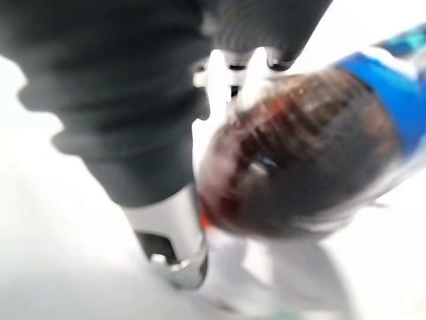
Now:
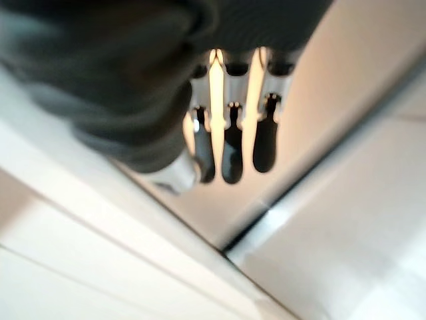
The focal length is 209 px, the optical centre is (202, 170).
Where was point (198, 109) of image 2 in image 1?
moved
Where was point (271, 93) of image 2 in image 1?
moved
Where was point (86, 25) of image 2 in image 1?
on the gripper
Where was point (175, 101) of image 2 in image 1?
on the gripper
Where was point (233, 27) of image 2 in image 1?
on the gripper
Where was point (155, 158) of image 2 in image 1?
on the gripper
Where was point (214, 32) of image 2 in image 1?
on the gripper
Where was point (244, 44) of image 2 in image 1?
on the gripper
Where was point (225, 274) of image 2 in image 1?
out of view
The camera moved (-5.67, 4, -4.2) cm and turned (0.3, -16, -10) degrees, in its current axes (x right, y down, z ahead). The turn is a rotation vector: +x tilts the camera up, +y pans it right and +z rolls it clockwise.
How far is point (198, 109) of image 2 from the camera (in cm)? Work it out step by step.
Match in image 1: it moved, so can't triangulate
Estimated depth ≈ 13.1 cm
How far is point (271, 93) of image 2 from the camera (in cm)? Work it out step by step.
Match in image 1: it moved, so can't triangulate
Estimated depth ≈ 14.2 cm
